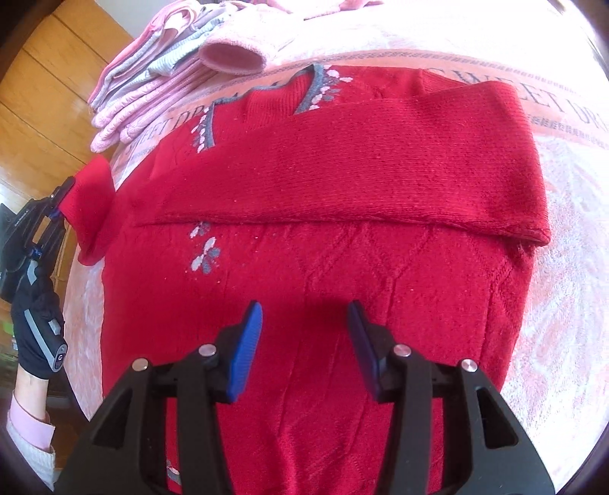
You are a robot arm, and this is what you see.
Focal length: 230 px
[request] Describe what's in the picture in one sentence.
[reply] A red knit sweater with floral embroidery lies with one sleeve folded across it on a pale pink patterned surface, with folded pink and grey clothes behind it and black grippers around it.
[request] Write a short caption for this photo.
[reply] A red sweater is being folded on a round surface by hand-held grippers.
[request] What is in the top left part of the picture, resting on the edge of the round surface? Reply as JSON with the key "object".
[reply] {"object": "stack of folded pink and grey clothes"}
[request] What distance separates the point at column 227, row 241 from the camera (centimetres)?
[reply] Close to 16.8 centimetres.
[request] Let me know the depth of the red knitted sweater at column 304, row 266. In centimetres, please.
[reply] That's 13.9 centimetres.
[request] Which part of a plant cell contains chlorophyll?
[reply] The chloroplasts
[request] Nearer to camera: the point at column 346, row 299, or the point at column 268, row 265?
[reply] Going with the point at column 346, row 299.
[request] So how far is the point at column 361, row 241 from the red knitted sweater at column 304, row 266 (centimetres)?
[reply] It's about 3.6 centimetres.
